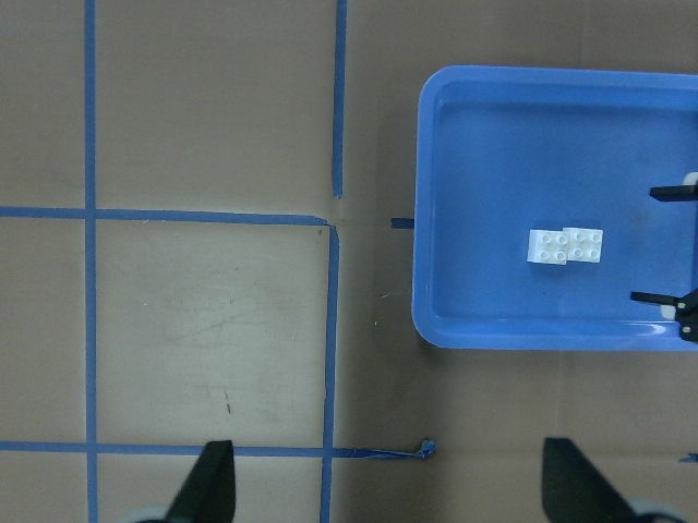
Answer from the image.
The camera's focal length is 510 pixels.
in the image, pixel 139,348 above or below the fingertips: above
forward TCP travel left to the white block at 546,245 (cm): 34
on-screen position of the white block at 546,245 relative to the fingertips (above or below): above
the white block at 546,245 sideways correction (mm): right: 175
